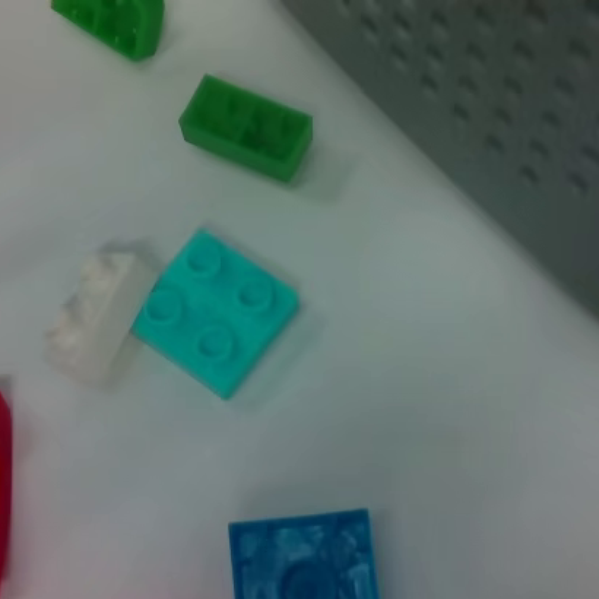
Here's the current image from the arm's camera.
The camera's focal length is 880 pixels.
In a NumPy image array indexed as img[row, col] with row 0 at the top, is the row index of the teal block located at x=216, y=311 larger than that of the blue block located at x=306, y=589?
No
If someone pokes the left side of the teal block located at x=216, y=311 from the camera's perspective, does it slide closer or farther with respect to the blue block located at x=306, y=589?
Closer
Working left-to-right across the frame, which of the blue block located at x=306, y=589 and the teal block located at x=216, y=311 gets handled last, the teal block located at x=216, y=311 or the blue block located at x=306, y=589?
The blue block
